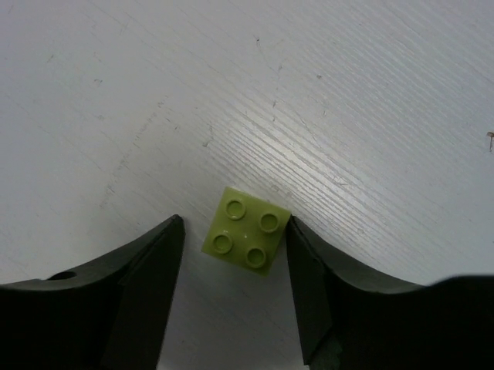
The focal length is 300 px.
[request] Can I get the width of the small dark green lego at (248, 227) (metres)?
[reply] 0.030 metres
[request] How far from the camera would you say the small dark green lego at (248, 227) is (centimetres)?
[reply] 13.3 centimetres
